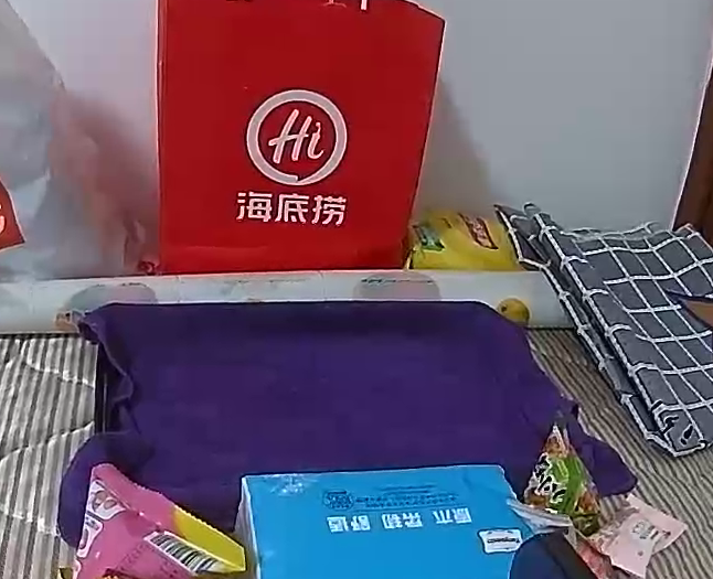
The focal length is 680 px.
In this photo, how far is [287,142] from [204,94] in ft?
0.265

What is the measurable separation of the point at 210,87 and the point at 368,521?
1.180 feet

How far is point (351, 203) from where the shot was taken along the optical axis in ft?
1.969

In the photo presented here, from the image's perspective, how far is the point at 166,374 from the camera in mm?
493

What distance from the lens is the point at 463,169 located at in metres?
0.759

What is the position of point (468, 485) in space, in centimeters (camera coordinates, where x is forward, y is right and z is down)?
(36.5, 6.5, 10.8)

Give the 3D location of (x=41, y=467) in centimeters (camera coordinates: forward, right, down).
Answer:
(39.3, -20.1, 11.4)

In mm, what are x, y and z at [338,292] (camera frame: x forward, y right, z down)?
(573, -15, 3)

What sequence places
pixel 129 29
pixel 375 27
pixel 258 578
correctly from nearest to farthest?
pixel 258 578 < pixel 375 27 < pixel 129 29

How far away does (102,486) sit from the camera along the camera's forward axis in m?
0.322

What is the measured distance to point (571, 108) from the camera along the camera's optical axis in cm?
75.7

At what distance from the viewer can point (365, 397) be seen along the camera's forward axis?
20.14 inches

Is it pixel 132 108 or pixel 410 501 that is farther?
pixel 132 108

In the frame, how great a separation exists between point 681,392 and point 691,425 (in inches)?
1.71

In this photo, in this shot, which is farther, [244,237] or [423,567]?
[244,237]

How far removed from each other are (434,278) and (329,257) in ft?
0.319

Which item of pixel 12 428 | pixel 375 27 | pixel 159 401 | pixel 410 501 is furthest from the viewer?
pixel 375 27

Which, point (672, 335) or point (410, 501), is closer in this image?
point (410, 501)

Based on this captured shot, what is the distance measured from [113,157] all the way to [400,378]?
0.359 meters

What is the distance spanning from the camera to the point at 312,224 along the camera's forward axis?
60.1 cm

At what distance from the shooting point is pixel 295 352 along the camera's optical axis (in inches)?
21.45

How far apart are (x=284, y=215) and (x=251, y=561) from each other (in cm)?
34.3

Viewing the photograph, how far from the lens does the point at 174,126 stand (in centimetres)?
53.0
